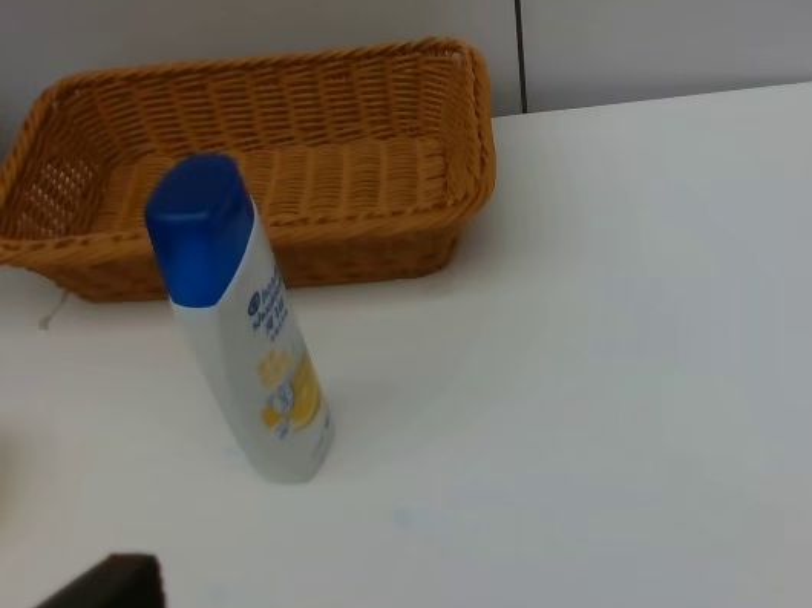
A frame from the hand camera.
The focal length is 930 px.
Query: Give your best guess for how wide the tube is. Answer in mm.
Result: Approximately 45mm.
Query: At what distance from the camera does the orange-tan basket appear (mm)?
Result: The camera is 687mm from the orange-tan basket.
Query: Give me the direct distance from the tube at x=245, y=337 to the orange-tan basket at x=261, y=153. Answer in mm.
Result: ~332mm
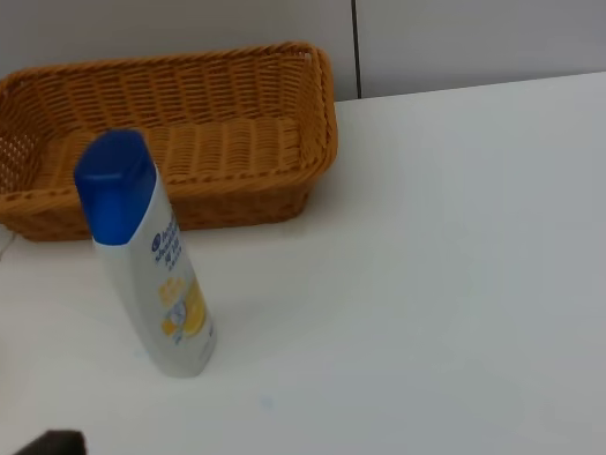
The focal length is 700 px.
Query: At what distance from the camera does the tube appear (mm)?
Result: The camera is 388mm from the tube.
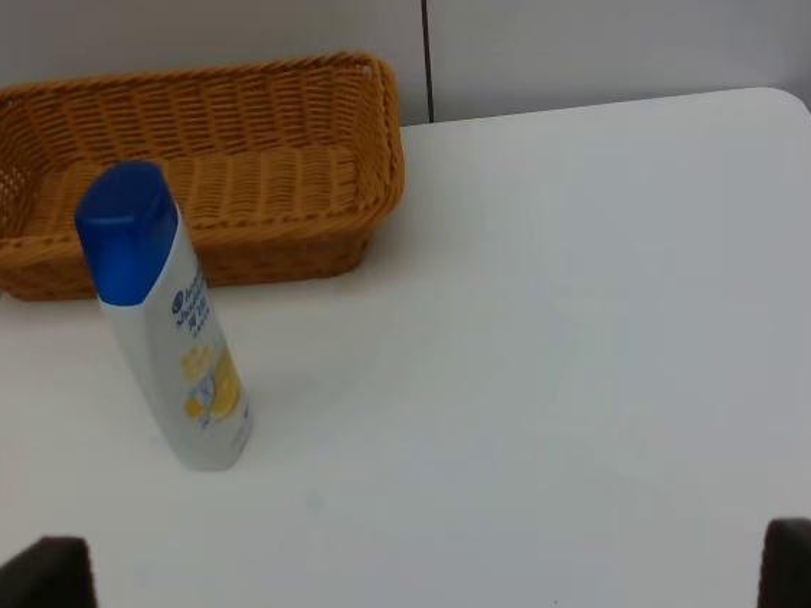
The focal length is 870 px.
Query: At what distance from the camera does the tube appear (mm)?
Result: The camera is 392mm from the tube.
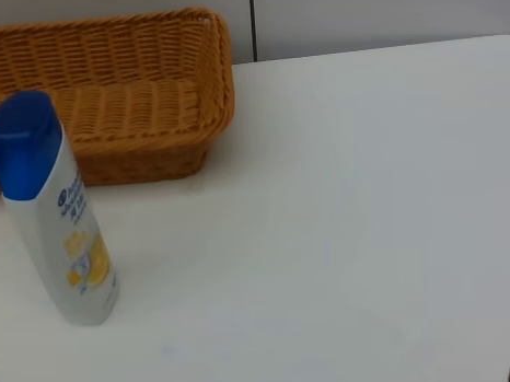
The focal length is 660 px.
Query: At what distance from the camera does the upright tube appear (mm)?
Result: The camera is 393mm from the upright tube.
